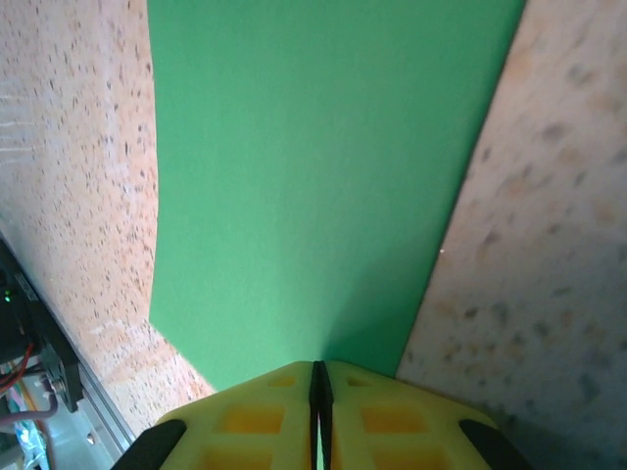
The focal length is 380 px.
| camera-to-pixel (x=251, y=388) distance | 7.5 cm |
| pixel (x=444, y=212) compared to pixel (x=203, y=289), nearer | pixel (x=444, y=212) |
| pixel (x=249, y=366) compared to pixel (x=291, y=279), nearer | pixel (x=291, y=279) |
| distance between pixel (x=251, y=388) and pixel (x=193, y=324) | 6.9 cm |
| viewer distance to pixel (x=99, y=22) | 12.6 cm |
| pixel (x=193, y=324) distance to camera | 13.6 cm |
